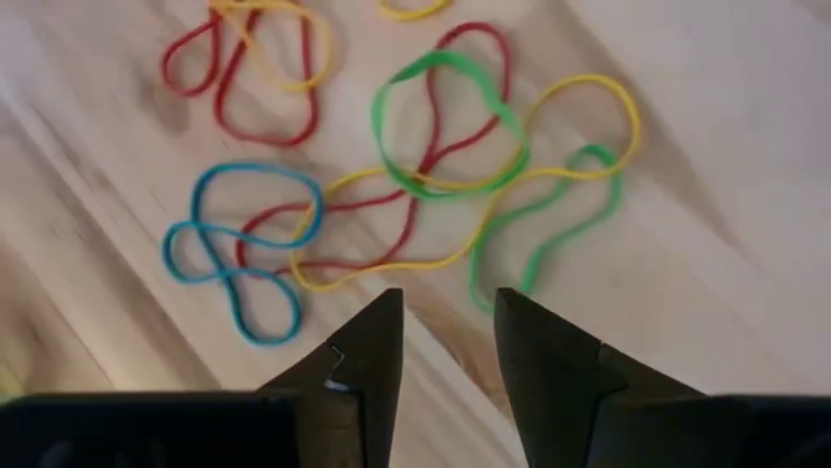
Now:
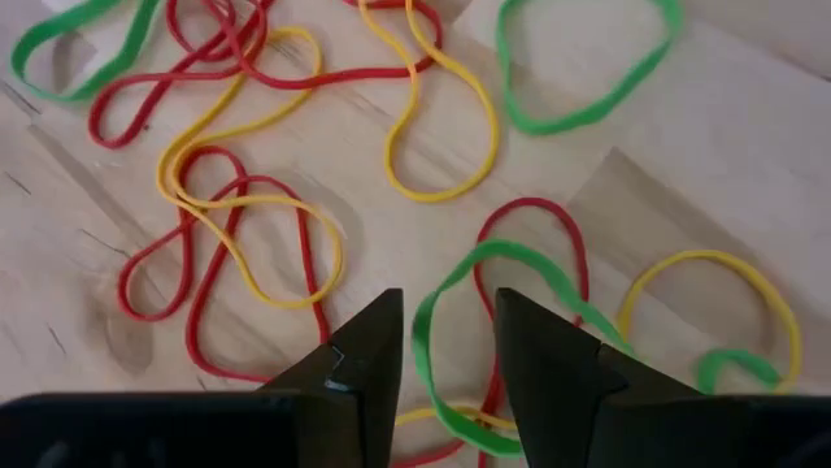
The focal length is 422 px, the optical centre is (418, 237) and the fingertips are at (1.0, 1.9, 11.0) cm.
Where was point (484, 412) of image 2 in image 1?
[419, 173]
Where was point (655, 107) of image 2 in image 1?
out of view
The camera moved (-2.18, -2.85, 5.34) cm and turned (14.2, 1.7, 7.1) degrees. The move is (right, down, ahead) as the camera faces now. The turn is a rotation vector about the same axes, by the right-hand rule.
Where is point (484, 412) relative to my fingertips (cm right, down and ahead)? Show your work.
Match in image 1: (419, 173)
Lens distortion: small
With the camera's turn undone = (419, 173) rotated by (-14.2, -1.7, -7.1) degrees = (405, 279)
Shift in y = 279 - 412 = -133 px
Pixels from centre = 279 - 237 = 42 px
Depth = (focal length * move down - pixels from centre * move ahead) / shift = (422 * (-2.85) - 42 * 5.34) / (-133) = (-1202.7 - 224.28) / (-133) = -1426.98 / (-133) = 10.7 cm
Right of the camera = (x - centre x) * depth / focal length = (484 - 418) * 10.7 / 422 = 1.7 cm
Down from the camera = (y - centre y) * depth / focal length = (412 - 237) * 10.7 / 422 = 4.4 cm
From the fingertips = (right, down, depth) - fingertips = (1.7, 4.4, 10.7) - (1.0, 1.9, 11.0) = (0.7, 2.5, -0.3) cm
Between the fingers? no
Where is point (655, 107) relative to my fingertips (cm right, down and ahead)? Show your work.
Match in image 1: out of view, so can't triangulate
Depth by eye ≈ 11.9 cm
Right of the camera = (x - centre x) * depth / focal length = (655 - 418) * 11.9 / 422 = 6.7 cm
Down from the camera = (y - centre y) * depth / focal length = (107 - 237) * 11.9 / 422 = -3.7 cm
From the fingertips = (right, down, depth) - fingertips = (6.7, -3.7, 11.9) - (1.0, 1.9, 11.0) = (5.7, -5.6, 0.9) cm
Between the fingers? no
